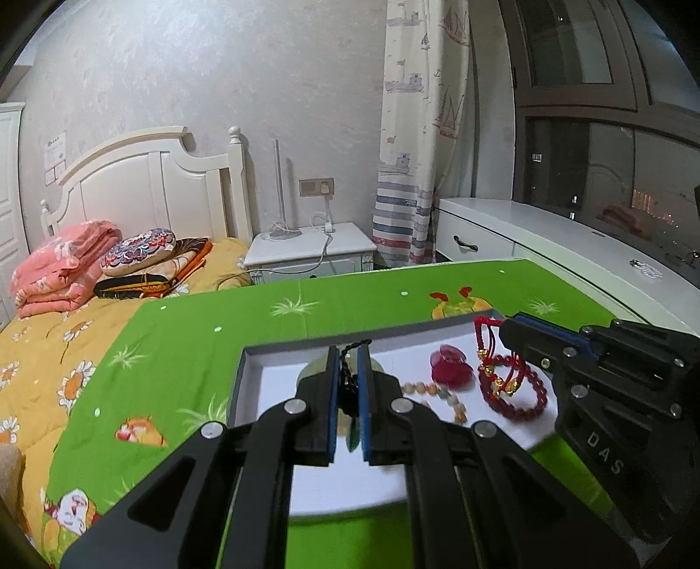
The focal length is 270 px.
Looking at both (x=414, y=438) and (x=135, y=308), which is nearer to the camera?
(x=414, y=438)

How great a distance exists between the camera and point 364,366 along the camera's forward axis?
0.106 meters

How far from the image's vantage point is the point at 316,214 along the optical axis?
4.393 ft

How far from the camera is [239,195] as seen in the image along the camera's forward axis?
3.833ft

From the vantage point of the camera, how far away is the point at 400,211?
1.044m

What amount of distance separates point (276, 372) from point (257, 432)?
0.661 ft

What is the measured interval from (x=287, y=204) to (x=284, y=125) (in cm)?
40.4

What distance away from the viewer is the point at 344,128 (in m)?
1.171

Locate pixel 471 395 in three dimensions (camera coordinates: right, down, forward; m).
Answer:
(0.114, 0.100, 0.218)

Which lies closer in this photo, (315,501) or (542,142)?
(315,501)

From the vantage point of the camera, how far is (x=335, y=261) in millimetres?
1031

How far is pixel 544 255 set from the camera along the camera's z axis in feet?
1.529

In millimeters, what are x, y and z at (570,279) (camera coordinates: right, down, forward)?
(436, -17, 399)

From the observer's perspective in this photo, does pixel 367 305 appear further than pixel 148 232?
No

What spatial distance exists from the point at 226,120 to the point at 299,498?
4.659 ft

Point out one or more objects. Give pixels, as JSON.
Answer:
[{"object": "dark red bead bracelet", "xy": [516, 401]}, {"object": "red cord bracelet", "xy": [491, 350]}]

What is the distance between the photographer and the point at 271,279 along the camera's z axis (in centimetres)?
100.8

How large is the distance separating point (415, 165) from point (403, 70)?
444mm
